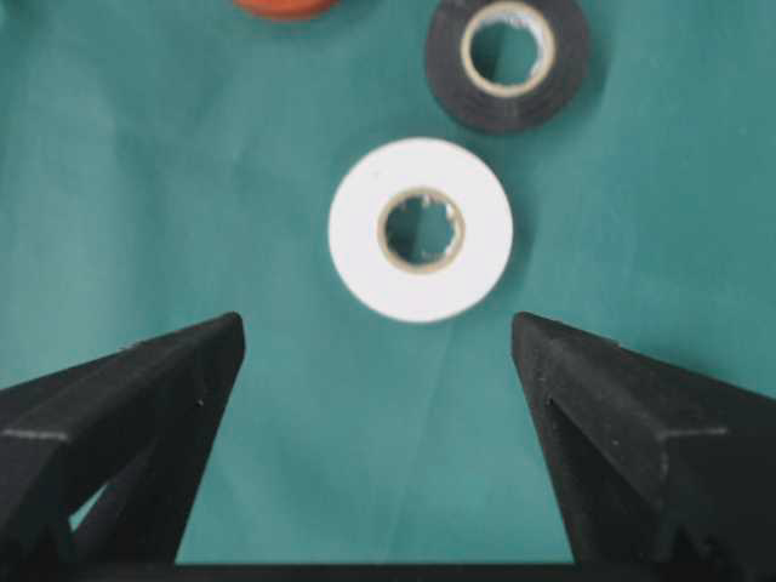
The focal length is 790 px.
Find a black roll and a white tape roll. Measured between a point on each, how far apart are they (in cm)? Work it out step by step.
Black roll: at (469, 102), depth ≈ 31.2 cm
White tape roll: at (418, 166), depth ≈ 31.6 cm
Offset in the image plane ≈ 3.2 cm
Depth offset = 31.6 - 31.2 = 0.4 cm
Total distance = √(offset in the image plane² + depth offset²) = √(3.2² + 0.4²) = 3.2 cm
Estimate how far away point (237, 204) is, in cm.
33.6
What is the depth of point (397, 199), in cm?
31.8
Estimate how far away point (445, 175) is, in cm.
31.6
